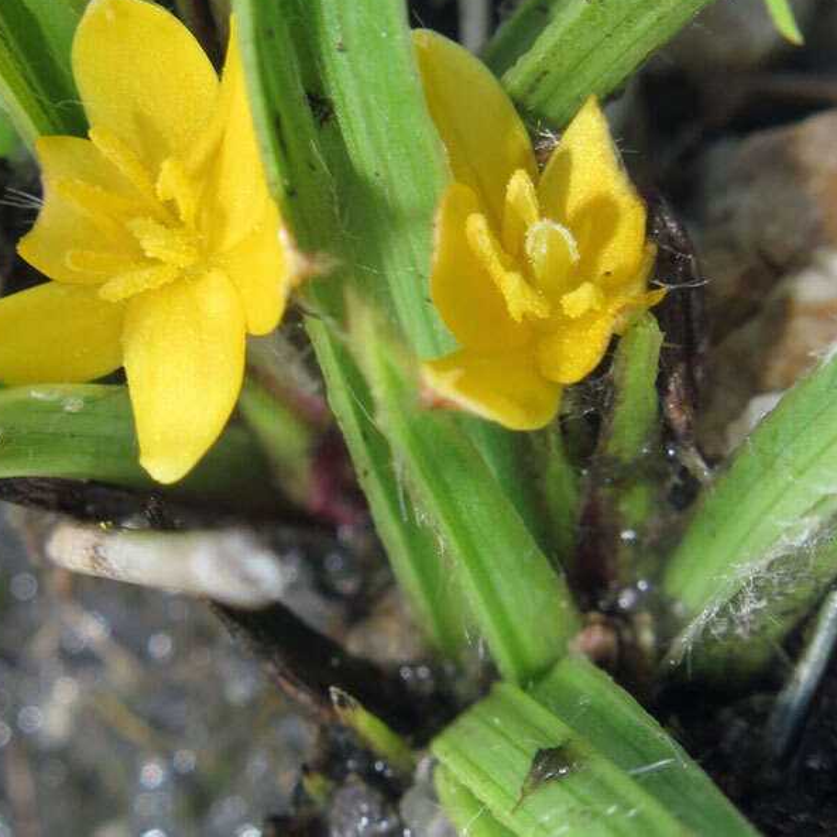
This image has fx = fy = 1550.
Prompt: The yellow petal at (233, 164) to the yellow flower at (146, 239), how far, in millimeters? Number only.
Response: 6

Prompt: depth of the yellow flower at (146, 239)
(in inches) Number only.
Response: 2.8

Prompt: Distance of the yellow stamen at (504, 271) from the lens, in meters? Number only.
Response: 0.070

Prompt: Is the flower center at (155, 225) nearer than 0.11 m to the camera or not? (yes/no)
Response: yes

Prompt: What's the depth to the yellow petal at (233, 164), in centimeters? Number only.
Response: 7.3

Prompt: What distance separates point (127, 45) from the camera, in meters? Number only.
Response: 0.073

